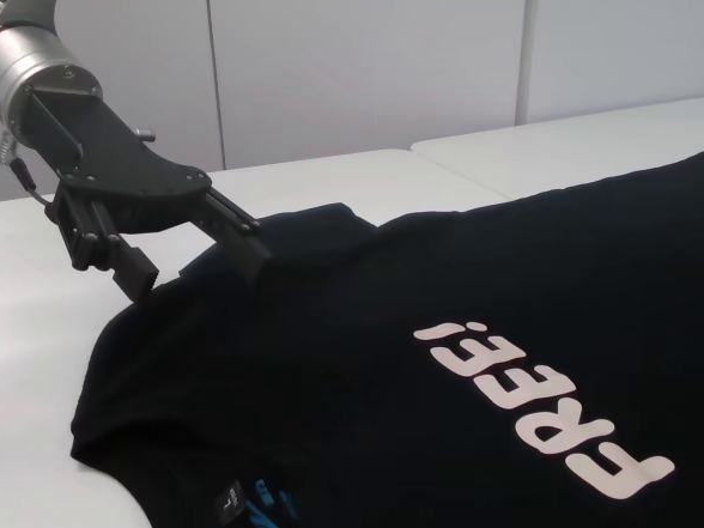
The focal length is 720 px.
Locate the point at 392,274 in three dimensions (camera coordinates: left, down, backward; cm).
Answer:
(-3.0, 0.8, -54.8)

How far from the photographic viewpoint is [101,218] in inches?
14.77

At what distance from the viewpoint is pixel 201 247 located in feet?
2.024

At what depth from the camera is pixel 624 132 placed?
93.5 cm

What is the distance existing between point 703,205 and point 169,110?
0.545 metres

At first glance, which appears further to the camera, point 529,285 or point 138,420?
point 529,285

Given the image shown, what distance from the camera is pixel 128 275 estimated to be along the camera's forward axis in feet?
1.210

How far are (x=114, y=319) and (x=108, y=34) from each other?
1.212 feet

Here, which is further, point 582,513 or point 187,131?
point 187,131

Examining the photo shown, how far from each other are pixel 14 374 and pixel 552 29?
774 millimetres

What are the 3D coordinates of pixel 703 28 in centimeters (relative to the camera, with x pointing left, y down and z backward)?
(-50.2, -33.7, -103.4)

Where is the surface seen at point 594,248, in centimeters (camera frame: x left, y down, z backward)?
(-19.9, -1.3, -59.2)

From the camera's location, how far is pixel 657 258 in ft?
1.883

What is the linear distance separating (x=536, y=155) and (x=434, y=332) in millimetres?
448

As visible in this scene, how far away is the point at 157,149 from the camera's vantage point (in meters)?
0.794

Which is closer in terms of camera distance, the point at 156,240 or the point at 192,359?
the point at 192,359

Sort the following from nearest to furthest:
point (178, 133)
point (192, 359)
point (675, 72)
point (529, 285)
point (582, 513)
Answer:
point (582, 513) → point (192, 359) → point (529, 285) → point (178, 133) → point (675, 72)

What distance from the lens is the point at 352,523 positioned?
0.321m

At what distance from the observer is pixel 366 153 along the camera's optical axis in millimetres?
871

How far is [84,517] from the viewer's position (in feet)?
1.093

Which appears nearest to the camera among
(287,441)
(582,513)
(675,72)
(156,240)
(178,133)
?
(582,513)

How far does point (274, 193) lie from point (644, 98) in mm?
613

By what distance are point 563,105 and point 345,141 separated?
32.6 cm
